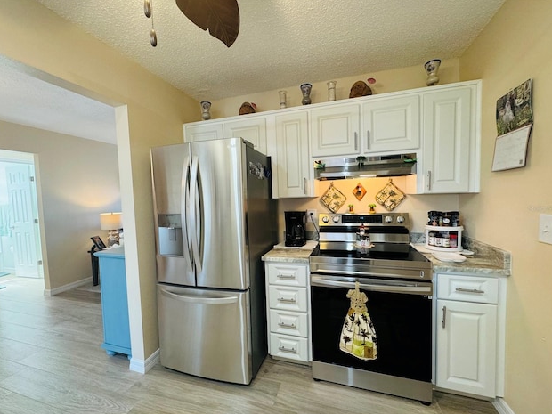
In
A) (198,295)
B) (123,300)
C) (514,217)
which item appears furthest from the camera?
(123,300)

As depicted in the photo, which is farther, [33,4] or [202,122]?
[202,122]

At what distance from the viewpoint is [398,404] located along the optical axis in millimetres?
1500

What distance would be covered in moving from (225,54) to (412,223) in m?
2.20

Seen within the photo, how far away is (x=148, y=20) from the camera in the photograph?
148cm

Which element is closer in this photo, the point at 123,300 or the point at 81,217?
the point at 123,300

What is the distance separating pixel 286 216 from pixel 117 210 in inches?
164

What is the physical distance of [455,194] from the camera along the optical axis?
79.7 inches

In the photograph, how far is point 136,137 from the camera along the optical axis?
1.89m

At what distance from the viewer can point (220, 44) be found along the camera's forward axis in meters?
1.71

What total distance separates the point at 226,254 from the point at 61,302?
3.26 m

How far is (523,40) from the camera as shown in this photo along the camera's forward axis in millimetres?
1246

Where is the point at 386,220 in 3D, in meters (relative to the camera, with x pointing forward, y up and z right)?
(2.09, -0.12, 1.02)

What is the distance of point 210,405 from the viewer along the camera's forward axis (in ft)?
5.07

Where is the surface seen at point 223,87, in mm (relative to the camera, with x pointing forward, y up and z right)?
(2366, 1235, -538)

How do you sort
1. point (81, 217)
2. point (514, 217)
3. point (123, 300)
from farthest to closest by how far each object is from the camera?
point (81, 217), point (123, 300), point (514, 217)

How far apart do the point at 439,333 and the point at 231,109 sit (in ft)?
9.01

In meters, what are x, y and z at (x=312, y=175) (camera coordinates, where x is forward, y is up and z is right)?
(2.05, 0.28, 0.33)

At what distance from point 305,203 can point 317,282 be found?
935mm

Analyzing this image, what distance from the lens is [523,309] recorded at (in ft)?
4.09

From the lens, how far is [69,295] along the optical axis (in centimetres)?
350

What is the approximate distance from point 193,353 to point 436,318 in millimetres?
1774

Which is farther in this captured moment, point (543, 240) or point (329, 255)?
point (329, 255)
